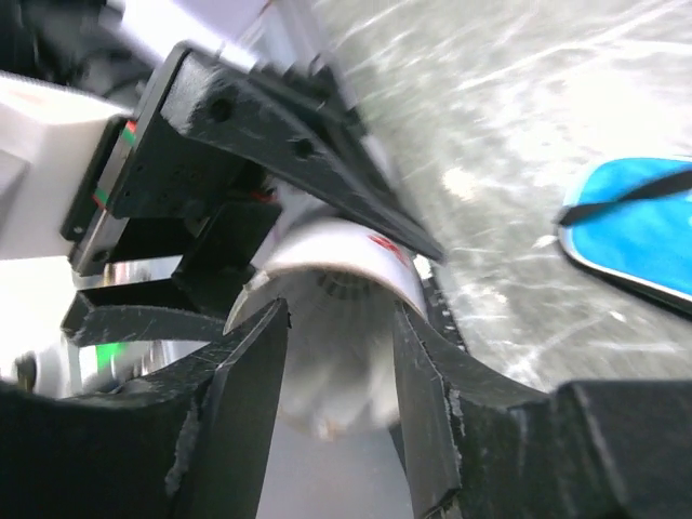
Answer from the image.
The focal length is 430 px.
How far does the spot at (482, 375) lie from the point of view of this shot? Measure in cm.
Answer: 8.3 centimeters, roughly.
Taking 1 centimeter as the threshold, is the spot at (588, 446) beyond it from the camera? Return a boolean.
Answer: True
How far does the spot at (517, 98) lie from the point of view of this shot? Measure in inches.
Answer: About 16.9 inches from the camera.
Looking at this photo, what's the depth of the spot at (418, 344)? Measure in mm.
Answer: Around 103 millimeters.
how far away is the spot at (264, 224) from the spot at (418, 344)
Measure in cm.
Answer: Straight line: 13.5 centimeters.
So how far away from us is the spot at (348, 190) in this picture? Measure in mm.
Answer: I'd say 161 millimeters.
